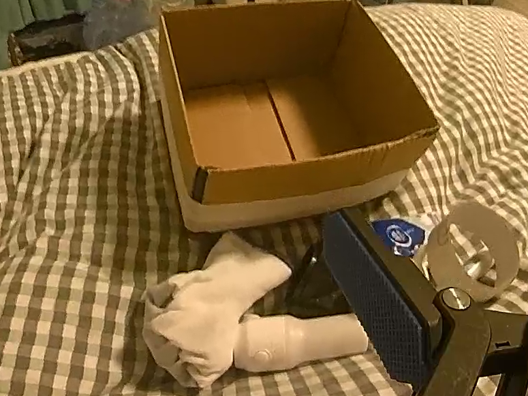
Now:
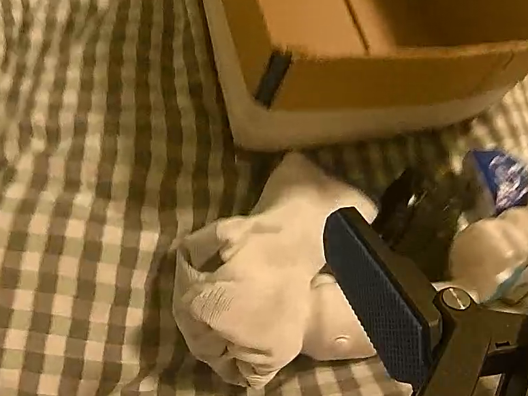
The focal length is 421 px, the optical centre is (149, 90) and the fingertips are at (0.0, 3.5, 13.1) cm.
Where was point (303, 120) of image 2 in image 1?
[227, 210]
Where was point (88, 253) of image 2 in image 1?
[86, 299]
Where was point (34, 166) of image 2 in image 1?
[48, 245]
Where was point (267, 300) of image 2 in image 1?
[204, 322]
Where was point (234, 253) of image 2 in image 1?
[180, 293]
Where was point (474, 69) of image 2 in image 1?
[354, 165]
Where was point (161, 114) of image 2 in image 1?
[135, 210]
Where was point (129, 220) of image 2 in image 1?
[113, 279]
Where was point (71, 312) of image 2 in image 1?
[75, 336]
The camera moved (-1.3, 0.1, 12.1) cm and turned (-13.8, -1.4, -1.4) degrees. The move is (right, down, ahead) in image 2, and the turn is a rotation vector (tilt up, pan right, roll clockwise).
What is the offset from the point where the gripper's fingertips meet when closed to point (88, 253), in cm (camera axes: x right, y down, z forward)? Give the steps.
Match in image 1: (86, 299)
Lens distortion: too large to triangulate
Estimated depth ~ 20.5 cm
Right of the camera ~ -3.2 cm
Down from the camera ~ 8.4 cm
From the fingertips = (right, down, depth) - fingertips = (-3.2, 8.4, 20.5) - (0.0, 3.5, 13.1) = (-3.2, 4.9, 7.4) cm
Between the fingers? no
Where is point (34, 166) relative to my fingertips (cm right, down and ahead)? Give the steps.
Match in image 1: (48, 245)
Lens distortion: too large to triangulate
Estimated depth ~ 23.8 cm
Right of the camera ~ -6.8 cm
Down from the camera ~ 4.4 cm
From the fingertips = (right, down, depth) - fingertips = (-6.8, 4.4, 23.8) - (0.0, 3.5, 13.1) = (-6.8, 0.9, 10.7) cm
Between the fingers? no
